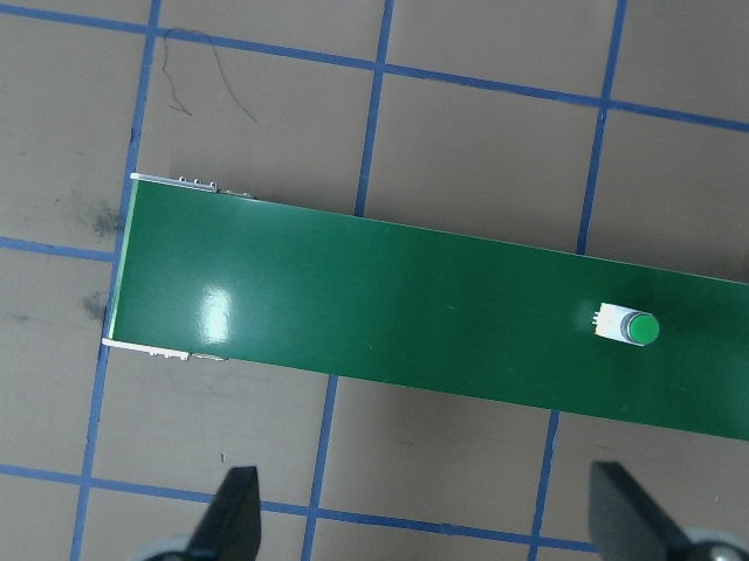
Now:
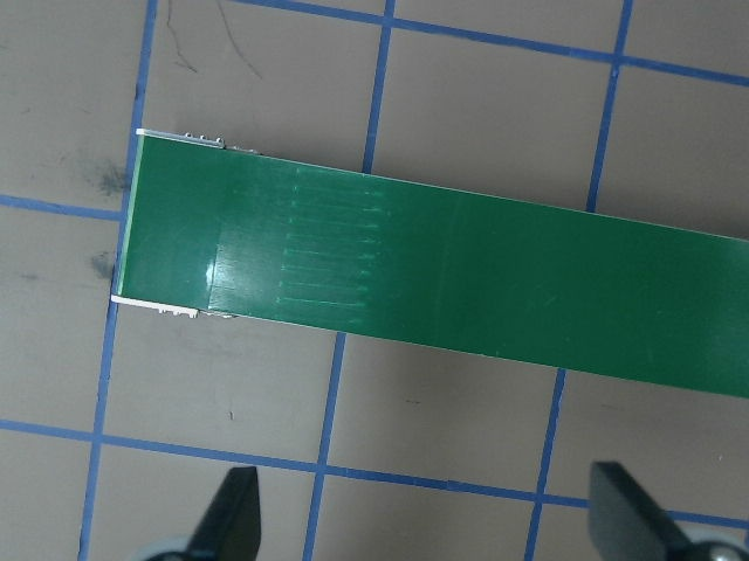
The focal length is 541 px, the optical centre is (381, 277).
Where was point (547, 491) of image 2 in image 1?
[542, 533]
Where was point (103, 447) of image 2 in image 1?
[92, 490]
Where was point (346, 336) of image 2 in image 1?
[338, 378]
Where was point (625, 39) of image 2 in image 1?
[612, 84]
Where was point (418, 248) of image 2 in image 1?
[410, 290]
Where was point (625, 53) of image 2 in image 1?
[612, 97]
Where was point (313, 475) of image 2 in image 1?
[304, 518]
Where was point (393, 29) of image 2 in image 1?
[385, 75]
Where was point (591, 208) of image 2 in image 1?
[581, 248]
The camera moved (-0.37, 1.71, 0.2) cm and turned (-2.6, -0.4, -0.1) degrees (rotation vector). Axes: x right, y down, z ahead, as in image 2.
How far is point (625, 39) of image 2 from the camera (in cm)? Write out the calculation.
In image 1: (612, 84)
Lens distortion: small
Corrected for the turn = (612, 84) rotated by (2.6, 0.4, 0.1) degrees = (621, 56)
Disparity in y = 56 - 39 = 17 px
Pixels from centre = 56 - 277 = -221 px
Depth = (focal length × move down - pixels from centre × move ahead) / disparity = (541 × 1.71 - (-221) × 0.2) / 17 = (925.11 - (-44.2)) / 17 = 969.31 / 17 = 57.0 cm
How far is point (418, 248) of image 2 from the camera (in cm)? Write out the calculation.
In image 1: (410, 290)
Lens distortion: small
Corrected for the turn = (410, 290) rotated by (2.6, 0.4, 0.1) degrees = (414, 266)
Disparity in y = 266 - 248 = 18 px
Pixels from centre = 266 - 277 = -11 px
Depth = (focal length × move down - pixels from centre × move ahead) / disparity = (541 × 1.71 - (-11) × 0.2) / 18 = (925.11 - (-2.2)) / 18 = 927.31 / 18 = 51.5 cm
